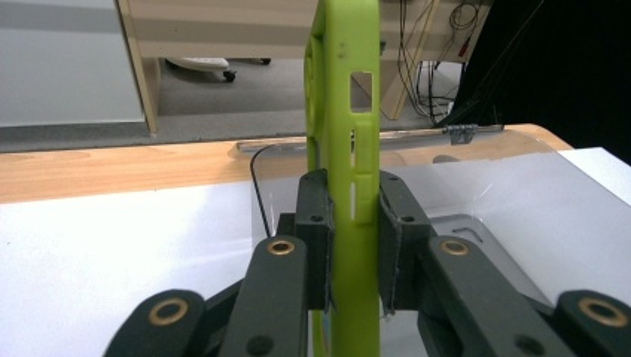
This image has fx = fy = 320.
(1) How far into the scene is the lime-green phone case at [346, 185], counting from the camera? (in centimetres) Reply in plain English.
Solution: The estimated depth of the lime-green phone case at [346, 185] from the camera is 9 centimetres.
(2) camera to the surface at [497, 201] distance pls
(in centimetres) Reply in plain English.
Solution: The surface at [497, 201] has a depth from the camera of 30 centimetres.
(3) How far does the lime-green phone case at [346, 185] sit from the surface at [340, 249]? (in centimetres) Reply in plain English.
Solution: A string stretched from the surface at [340, 249] to the lime-green phone case at [346, 185] would measure 2 centimetres.
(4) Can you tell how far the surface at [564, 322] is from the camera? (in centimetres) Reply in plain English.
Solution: The estimated depth of the surface at [564, 322] from the camera is 6 centimetres.
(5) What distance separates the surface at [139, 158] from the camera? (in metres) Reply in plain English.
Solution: In this image, the depth of the surface at [139, 158] is roughly 0.35 metres.
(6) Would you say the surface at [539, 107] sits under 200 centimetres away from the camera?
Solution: Yes.
